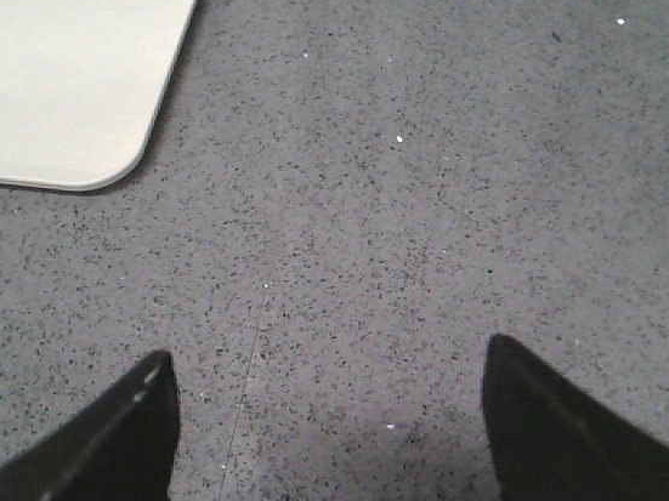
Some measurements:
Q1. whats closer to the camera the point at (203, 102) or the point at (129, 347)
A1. the point at (129, 347)

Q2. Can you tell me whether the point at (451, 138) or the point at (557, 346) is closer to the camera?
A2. the point at (557, 346)

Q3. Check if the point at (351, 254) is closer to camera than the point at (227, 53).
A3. yes

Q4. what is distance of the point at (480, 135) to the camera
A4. 381 mm

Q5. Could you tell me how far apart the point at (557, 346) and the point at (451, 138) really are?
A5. 144 mm

